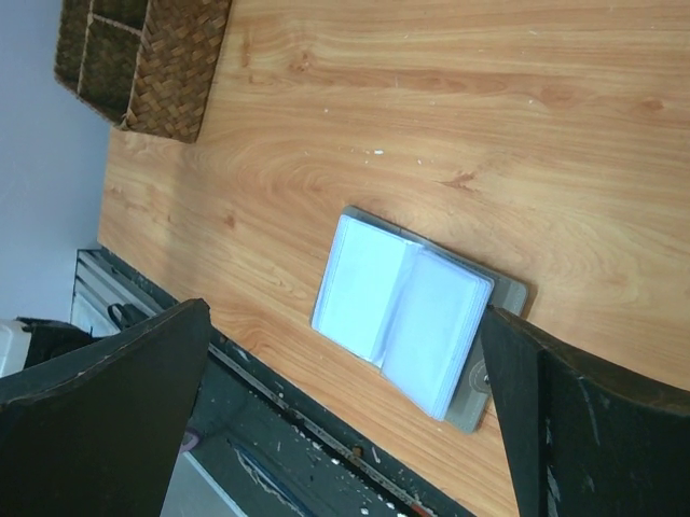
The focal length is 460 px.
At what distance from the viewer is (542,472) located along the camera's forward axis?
0.316 ft

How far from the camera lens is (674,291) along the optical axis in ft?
0.719

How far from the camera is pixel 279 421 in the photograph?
42.6 cm

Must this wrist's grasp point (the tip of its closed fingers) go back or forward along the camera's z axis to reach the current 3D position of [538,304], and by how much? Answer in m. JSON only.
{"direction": "forward", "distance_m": 0.115}

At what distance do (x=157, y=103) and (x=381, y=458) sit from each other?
0.397 m

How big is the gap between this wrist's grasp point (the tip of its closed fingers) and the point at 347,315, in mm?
199

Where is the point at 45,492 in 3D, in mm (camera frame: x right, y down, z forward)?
(-48, 38, 75)

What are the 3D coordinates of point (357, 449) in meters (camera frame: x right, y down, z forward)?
(0.010, 0.153, 0.371)

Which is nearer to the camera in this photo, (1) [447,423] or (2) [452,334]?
(2) [452,334]

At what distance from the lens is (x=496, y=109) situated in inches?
11.08

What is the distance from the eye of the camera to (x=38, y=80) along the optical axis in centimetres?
65.7

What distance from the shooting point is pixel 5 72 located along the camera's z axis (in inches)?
24.85

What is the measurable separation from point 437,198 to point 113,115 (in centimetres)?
39.3

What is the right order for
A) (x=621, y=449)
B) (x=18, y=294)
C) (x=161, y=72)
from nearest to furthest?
(x=621, y=449), (x=161, y=72), (x=18, y=294)

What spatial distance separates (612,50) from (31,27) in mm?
720

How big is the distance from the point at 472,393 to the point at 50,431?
0.246 m

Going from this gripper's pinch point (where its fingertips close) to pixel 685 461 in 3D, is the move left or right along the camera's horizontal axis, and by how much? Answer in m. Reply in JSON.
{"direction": "right", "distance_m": 0.041}

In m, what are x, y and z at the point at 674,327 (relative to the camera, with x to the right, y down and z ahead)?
(0.161, 0.034, 0.219)

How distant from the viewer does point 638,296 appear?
23.0 cm

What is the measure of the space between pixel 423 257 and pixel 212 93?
1.079 feet

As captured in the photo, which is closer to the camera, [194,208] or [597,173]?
[597,173]

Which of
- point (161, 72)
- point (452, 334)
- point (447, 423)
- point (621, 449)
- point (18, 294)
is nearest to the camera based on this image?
point (621, 449)

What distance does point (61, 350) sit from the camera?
473 millimetres

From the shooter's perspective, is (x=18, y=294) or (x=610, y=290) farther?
(x=18, y=294)

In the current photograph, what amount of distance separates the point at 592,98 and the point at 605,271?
9.4 centimetres

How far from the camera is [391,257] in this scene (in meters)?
0.324

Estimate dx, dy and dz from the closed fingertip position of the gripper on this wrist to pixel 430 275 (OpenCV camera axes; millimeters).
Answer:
(55, -7, 144)
